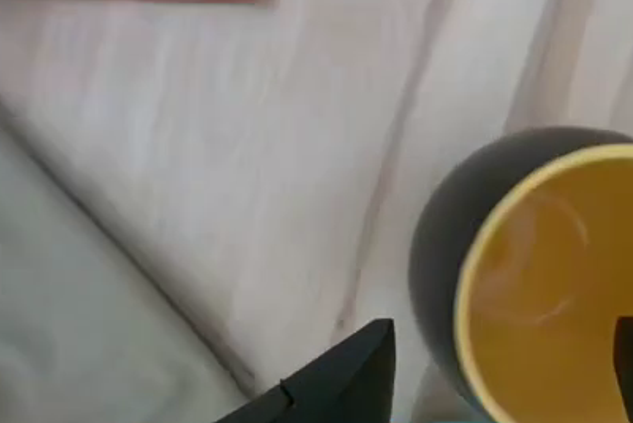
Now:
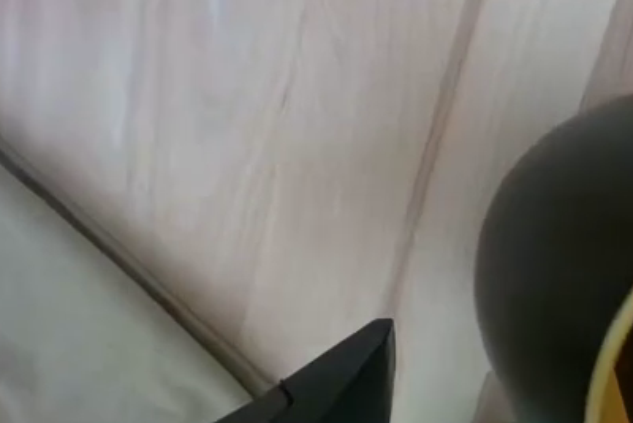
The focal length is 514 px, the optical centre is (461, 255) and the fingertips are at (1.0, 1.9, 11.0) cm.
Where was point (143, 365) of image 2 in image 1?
[143, 345]
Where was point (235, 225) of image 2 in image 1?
[226, 238]
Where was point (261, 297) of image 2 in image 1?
[244, 296]
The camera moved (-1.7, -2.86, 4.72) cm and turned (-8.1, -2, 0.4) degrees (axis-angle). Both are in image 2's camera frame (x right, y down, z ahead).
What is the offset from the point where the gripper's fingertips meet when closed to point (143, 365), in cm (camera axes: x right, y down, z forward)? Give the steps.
Match in image 1: (143, 345)
Lens distortion: small
Without the rotation = (143, 345) rotated by (8.1, 2, -0.4) degrees = (172, 272)
Parallax in y = 272 − 365 = -93 px
Pixels from centre = 272 − 255 = 17 px
Depth = (focal length × move down − pixels from centre × move ahead) ÷ parallax = (514 × (-2.86) − 17 × 4.72) ÷ (-93) = (-1470.04 − 80.24) ÷ (-93) = -1550.28 ÷ (-93) = 16.7 cm
Right of the camera ≈ -10.5 cm
Down from the camera ≈ 3.6 cm
Offset = (right, down, depth) − fingertips = (-10.5, 3.6, 16.7) − (1.0, 1.9, 11.0) = (-11.5, 1.7, 5.7) cm
Is that point where the fingertips would close? no
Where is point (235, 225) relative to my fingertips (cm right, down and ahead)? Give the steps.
Match in image 1: (226, 238)
Lens distortion: small
Without the rotation = (226, 238) rotated by (8.1, 2, -0.4) degrees = (244, 167)
Parallax in y = 167 − 225 = -58 px
Pixels from centre = 167 − 255 = -88 px
Depth = (focal length × move down − pixels from centre × move ahead) ÷ parallax = (514 × (-2.86) − (-88) × 4.72) ÷ (-58) = (-1470.04 − (-415.36)) ÷ (-58) = -1054.68 ÷ (-58) = 18.2 cm
Right of the camera = (x − centre x) × depth ÷ focal length = (235 − 461) × 18.2 ÷ 514 = -8.0 cm
Down from the camera = (y − centre y) × depth ÷ focal length = (225 − 255) × 18.2 ÷ 514 = -1.1 cm
Offset = (right, down, depth) − fingertips = (-8.0, -1.1, 18.2) − (1.0, 1.9, 11.0) = (-9.0, -3.0, 7.2) cm
Is that point where the fingertips would close? no
